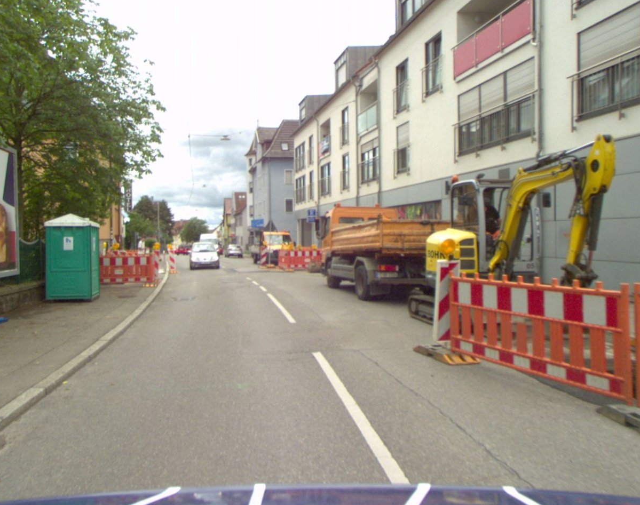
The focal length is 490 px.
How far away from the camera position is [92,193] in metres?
14.4

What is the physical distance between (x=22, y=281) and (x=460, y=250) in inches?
371

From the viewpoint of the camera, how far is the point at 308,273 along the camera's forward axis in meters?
23.5

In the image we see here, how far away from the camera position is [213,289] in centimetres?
1605

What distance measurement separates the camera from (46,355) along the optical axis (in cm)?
663

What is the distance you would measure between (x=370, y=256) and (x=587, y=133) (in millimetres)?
5902

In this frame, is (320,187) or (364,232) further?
(320,187)

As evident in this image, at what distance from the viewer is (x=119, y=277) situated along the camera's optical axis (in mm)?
18009

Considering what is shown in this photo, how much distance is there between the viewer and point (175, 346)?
7.56 metres

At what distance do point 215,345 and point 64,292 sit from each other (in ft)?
19.2

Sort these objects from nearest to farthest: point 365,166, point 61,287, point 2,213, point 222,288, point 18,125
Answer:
point 2,213 < point 61,287 < point 18,125 < point 222,288 < point 365,166

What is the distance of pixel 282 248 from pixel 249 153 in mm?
35512

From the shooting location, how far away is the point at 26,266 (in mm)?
10769

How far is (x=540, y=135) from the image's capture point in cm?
1383

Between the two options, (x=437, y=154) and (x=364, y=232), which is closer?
(x=364, y=232)

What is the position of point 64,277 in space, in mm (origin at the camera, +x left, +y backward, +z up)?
(6308, -11235, -610)

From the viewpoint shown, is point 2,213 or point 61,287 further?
point 61,287

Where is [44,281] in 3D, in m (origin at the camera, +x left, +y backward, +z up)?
(7.26, -11.94, -0.77)

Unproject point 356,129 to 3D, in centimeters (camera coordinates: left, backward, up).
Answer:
(-188, -2827, 707)

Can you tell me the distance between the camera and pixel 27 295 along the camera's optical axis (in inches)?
419

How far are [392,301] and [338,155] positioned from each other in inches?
789

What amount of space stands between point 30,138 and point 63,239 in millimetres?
3417

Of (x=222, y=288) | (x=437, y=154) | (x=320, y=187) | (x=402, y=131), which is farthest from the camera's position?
(x=320, y=187)
